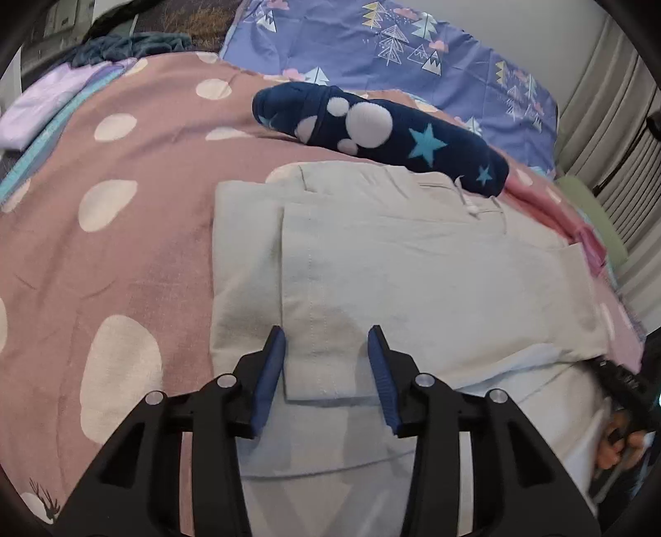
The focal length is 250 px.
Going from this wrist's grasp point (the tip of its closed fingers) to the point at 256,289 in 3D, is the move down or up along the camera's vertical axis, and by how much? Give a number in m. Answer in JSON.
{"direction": "up", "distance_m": 0.024}

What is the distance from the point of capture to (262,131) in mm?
322

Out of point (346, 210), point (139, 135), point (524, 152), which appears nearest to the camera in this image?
point (346, 210)

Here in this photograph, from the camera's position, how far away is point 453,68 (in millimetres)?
650

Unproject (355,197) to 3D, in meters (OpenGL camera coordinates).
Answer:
(0.022, 0.057, -0.199)

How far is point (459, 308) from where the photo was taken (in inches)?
6.35

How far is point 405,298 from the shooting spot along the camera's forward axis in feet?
0.501

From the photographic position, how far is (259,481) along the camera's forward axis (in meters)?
0.076

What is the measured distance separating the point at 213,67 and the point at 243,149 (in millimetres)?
372

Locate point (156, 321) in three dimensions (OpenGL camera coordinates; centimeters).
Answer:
(-9.2, -2.8, -11.1)

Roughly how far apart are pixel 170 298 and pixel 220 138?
25.1 cm

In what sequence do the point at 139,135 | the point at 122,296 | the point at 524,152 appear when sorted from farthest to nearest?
the point at 524,152 > the point at 139,135 > the point at 122,296

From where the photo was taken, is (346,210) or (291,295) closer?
(291,295)

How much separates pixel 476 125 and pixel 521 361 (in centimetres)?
97.4

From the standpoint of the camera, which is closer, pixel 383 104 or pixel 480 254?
pixel 480 254

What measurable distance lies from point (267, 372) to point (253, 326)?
39mm

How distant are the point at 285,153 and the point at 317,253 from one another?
15.3cm

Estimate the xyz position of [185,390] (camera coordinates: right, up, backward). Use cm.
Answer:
(-6.8, -5.8, -9.6)

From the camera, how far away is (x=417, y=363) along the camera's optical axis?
0.427 feet

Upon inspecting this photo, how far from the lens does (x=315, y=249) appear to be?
15.2 centimetres

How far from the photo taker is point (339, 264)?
5.97 inches

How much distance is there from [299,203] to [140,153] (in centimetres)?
22.7

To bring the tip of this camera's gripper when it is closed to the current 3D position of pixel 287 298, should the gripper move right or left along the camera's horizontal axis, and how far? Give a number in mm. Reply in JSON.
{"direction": "left", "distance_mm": 21}

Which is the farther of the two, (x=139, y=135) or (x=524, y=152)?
(x=524, y=152)

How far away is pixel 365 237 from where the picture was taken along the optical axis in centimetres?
17.0

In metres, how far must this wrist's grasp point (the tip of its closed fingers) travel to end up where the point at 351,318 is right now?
0.016

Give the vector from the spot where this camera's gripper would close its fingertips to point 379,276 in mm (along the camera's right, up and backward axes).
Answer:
(31, 30, -25)
